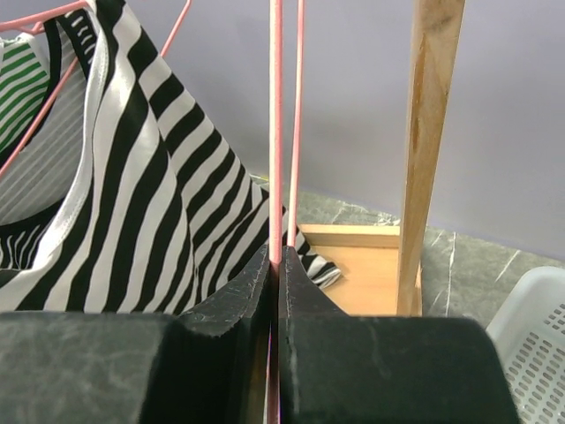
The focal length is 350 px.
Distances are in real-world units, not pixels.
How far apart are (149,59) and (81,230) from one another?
0.16m

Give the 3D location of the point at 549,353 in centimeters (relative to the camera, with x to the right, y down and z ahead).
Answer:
(33.4, 18.4, 44.1)

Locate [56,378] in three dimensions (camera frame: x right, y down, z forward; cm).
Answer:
(-2.1, 1.5, 3.0)

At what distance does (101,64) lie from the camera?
11.09 inches

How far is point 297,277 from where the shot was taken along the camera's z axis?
0.338 ft

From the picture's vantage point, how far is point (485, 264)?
524 millimetres

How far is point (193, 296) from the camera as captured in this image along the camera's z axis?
431 mm

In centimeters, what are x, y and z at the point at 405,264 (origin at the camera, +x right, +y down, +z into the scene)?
(10.8, 5.0, 32.1)

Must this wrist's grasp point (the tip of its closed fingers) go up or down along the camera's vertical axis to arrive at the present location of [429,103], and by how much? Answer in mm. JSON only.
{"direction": "up", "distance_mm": 71}

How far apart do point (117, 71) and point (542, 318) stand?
0.56 meters

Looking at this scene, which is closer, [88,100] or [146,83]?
[88,100]

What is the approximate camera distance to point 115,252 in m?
0.31

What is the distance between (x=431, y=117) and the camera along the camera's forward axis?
178 mm

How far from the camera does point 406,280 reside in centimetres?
35.2

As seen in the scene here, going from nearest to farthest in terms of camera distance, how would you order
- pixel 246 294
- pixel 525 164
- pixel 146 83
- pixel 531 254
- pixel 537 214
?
pixel 246 294 → pixel 146 83 → pixel 525 164 → pixel 537 214 → pixel 531 254

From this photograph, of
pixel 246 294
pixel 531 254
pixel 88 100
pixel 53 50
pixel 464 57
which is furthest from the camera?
pixel 531 254

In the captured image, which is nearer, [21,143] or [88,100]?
[88,100]

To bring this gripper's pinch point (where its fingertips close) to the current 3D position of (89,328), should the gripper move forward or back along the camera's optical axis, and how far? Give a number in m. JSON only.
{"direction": "back", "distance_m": 0.116}

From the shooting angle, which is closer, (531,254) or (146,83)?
(146,83)

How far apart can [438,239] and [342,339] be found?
1.906 ft

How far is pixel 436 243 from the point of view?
0.56 m

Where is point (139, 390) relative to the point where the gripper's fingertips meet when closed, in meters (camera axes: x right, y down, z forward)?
(-0.010, 0.000, -0.114)

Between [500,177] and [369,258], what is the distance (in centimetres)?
22.3

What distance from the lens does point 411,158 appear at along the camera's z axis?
0.681 ft

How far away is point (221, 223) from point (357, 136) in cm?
23.1

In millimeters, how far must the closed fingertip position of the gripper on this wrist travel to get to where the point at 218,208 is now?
315

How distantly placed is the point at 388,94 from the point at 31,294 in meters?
0.40
